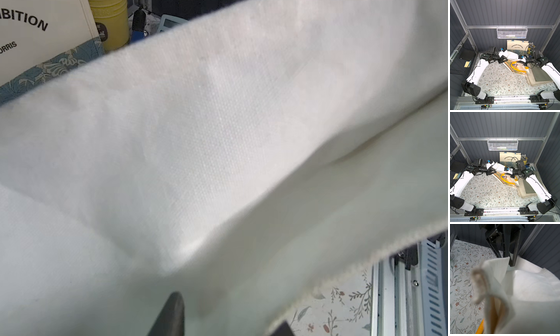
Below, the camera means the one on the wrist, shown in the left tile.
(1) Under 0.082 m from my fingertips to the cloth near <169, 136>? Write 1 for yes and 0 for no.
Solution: 1
